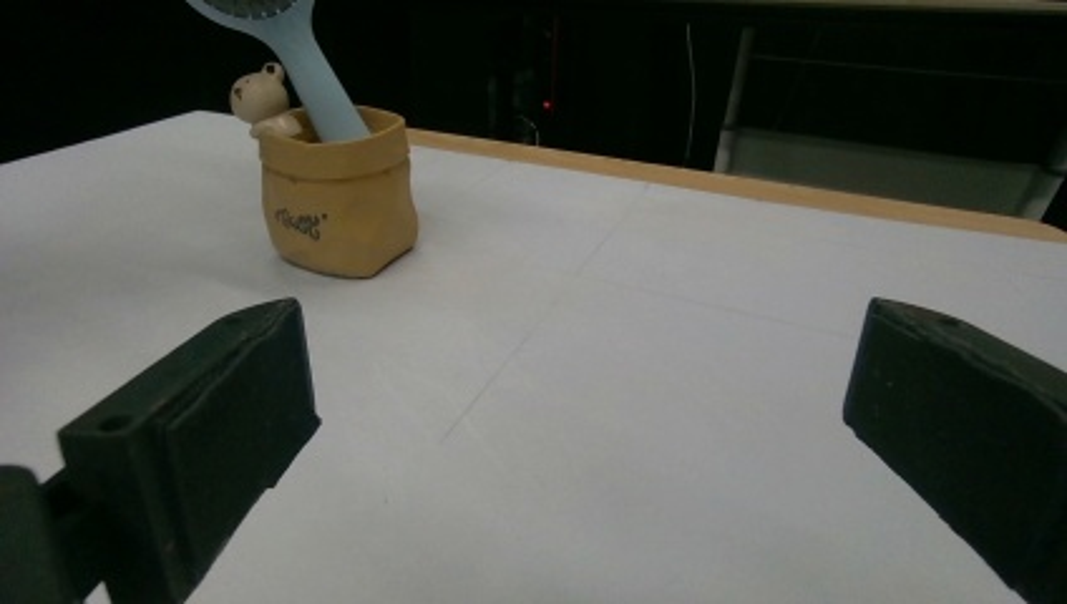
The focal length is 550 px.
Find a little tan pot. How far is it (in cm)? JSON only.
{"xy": [338, 207], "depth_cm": 27.7}
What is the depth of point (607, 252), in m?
0.33
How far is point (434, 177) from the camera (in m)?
0.43
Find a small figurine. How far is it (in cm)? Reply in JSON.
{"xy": [257, 94], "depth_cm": 26.4}
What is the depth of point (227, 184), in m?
0.42
